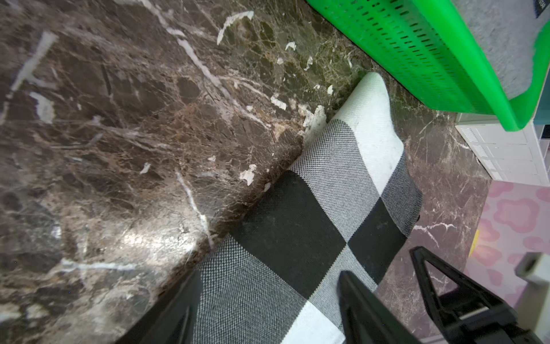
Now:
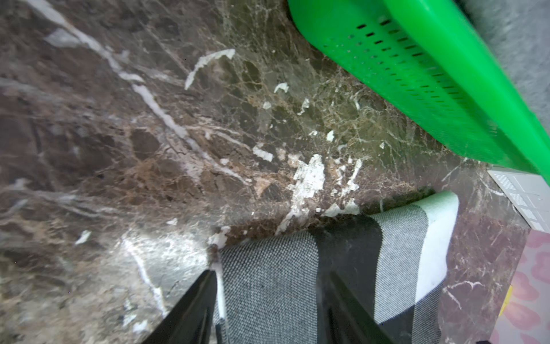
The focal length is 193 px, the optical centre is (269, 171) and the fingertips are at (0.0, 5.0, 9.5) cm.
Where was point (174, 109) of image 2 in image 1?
[209, 61]
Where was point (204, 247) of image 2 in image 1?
[237, 181]
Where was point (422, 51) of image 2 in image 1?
[403, 3]
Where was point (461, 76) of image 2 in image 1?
[429, 20]
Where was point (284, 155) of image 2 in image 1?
[295, 105]
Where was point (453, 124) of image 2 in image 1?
[426, 74]
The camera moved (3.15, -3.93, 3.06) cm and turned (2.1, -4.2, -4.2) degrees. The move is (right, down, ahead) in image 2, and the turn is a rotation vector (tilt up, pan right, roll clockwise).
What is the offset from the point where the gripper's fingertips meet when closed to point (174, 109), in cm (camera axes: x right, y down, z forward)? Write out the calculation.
Match in image 1: (209, 61)
Lens distortion: small
Without the rotation = (209, 61) rotated by (-2.1, 4.2, 4.2) degrees = (233, 69)
Shift in x = 233 - 174 = 59 px
Pixels from centre = 233 - 269 = -36 px
Depth = (focal length · move right - pixels from centre · move ahead) / shift = (193 · 3.15 - (-36) · 3.06) / 59 = (607.95 - (-110.16)) / 59 = 718.11 / 59 = 12.2 cm
Right of the camera ≈ -6.0 cm
Down from the camera ≈ -3.7 cm
From the fingertips = (right, down, depth) - fingertips = (-6.0, -3.7, 12.2) - (0.0, 5.0, 9.5) = (-6.0, -8.7, 2.7) cm
Between the fingers? no
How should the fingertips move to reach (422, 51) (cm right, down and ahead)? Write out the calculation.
Match in image 1: (403, 3)
Lens distortion: small, but non-square pixels can throw off triangulation
Depth by eye ≈ 9.9 cm
Right of the camera ≈ 7.9 cm
Down from the camera ≈ -5.8 cm
From the fingertips = (right, down, depth) - fingertips = (7.9, -5.8, 9.9) - (0.0, 5.0, 9.5) = (7.9, -10.8, 0.4) cm
Between the fingers? no
